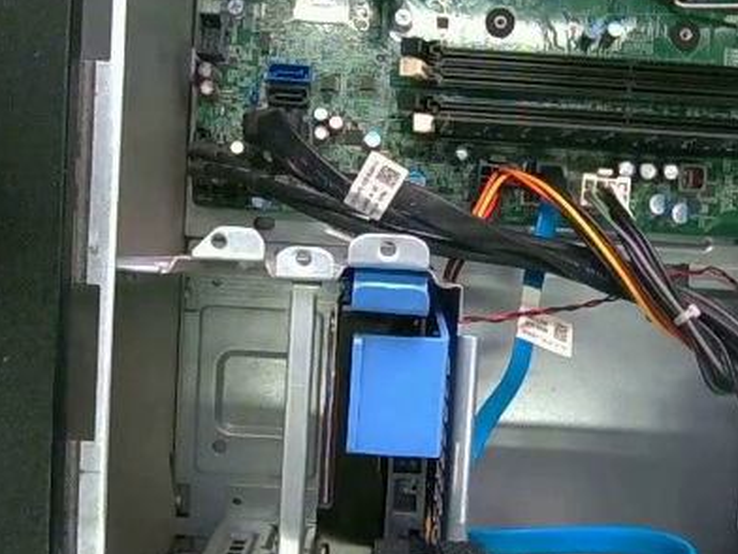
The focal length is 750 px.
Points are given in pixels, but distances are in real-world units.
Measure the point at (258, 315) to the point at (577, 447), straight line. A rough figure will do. approximately 149 millimeters
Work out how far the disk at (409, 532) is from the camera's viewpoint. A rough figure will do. approximately 169 millimeters
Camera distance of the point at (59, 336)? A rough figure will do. approximately 147 millimeters
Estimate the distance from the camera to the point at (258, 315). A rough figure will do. approximately 315 millimeters
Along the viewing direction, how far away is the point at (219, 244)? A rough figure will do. approximately 164 millimeters
